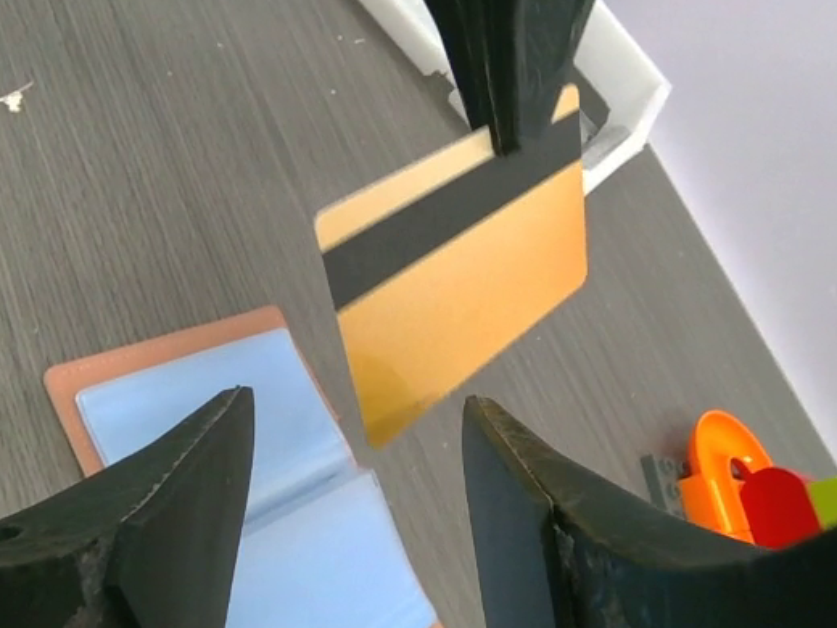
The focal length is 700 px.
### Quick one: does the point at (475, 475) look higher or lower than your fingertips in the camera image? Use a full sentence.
The point at (475, 475) is lower in the camera image.

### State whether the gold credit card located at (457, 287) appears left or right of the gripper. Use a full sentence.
Aligning the TCP with the gold credit card located at (457, 287) requires a shift to the right.

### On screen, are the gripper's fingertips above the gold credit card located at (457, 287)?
No.

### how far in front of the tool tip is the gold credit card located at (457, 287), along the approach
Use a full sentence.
To be level with the gold credit card located at (457, 287), the gripper must still advance 20 mm.

